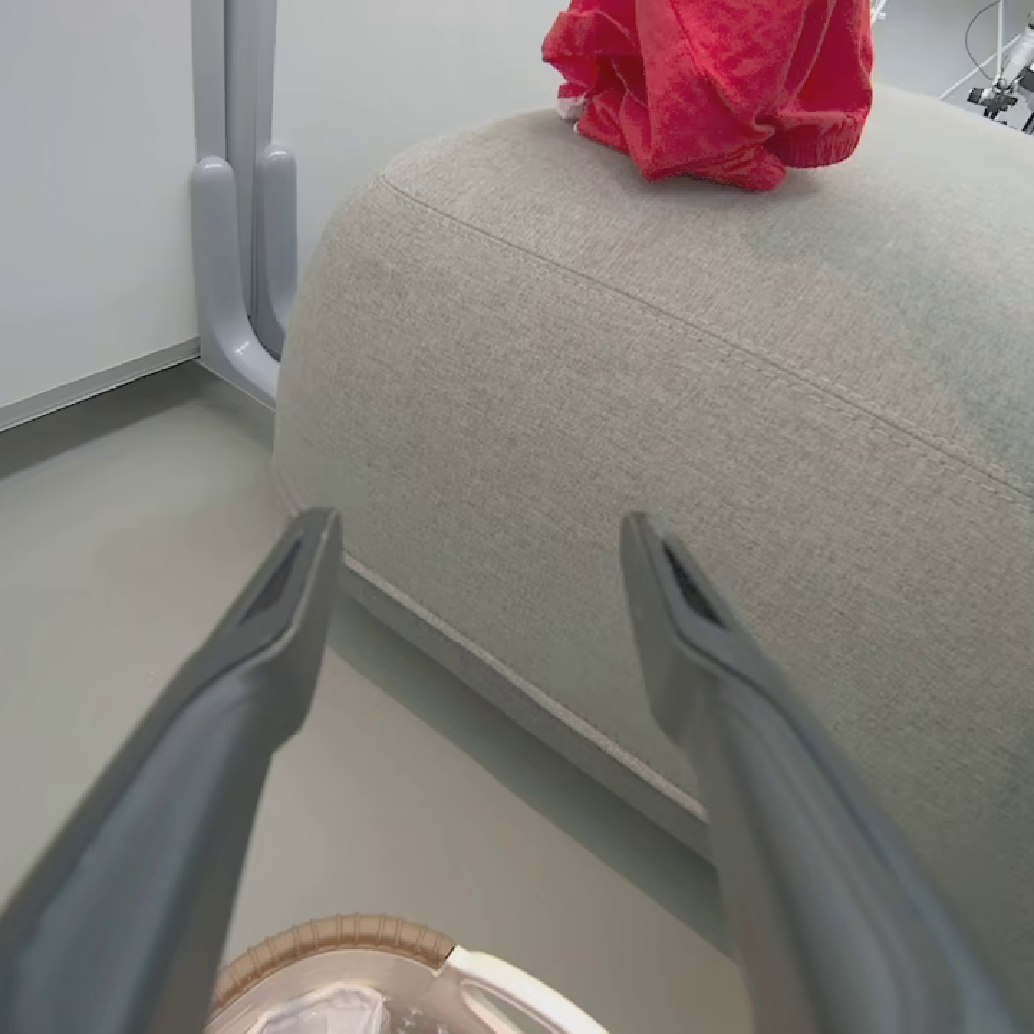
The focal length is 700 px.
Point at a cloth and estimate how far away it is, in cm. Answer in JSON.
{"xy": [718, 88], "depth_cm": 29.2}
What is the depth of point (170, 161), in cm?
54.9
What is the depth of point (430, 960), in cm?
27.4
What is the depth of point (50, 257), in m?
0.52
